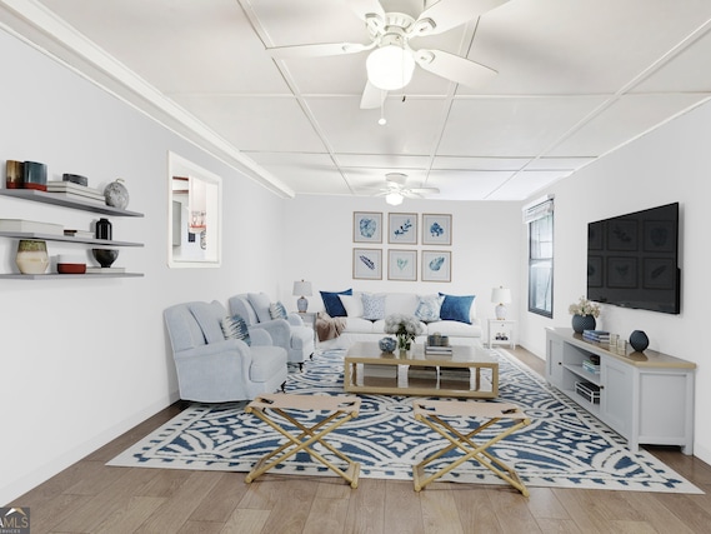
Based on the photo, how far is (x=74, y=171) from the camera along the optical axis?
10.7 feet

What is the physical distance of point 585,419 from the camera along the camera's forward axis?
4.47 m

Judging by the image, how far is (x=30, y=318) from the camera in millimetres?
2864

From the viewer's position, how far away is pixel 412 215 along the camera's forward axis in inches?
351

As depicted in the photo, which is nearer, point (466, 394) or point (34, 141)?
point (34, 141)

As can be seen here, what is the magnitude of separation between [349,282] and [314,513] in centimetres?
631

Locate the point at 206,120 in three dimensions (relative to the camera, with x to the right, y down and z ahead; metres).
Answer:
(-1.33, -1.31, 4.52)

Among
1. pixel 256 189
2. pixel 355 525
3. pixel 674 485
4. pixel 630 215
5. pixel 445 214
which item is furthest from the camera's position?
pixel 445 214

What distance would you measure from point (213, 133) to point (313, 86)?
1691mm

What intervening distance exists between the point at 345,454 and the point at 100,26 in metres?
3.02

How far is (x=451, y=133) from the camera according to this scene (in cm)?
466

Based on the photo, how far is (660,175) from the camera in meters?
4.23

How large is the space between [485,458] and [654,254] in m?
2.20

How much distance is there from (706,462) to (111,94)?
4.93 m

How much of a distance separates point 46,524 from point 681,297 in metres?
4.37

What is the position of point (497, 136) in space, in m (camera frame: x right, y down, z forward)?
(1.33, -1.22, 4.77)

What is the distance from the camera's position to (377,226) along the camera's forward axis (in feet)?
29.3

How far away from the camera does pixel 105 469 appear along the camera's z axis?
319 centimetres

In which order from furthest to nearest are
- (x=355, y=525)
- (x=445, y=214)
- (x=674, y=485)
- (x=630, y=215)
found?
(x=445, y=214), (x=630, y=215), (x=674, y=485), (x=355, y=525)

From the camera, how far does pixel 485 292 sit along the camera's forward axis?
8862 mm

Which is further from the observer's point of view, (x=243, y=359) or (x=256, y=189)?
(x=256, y=189)

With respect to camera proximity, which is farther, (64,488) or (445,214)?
(445,214)

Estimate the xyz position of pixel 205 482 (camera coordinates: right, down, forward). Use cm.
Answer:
(-91, 130, 306)
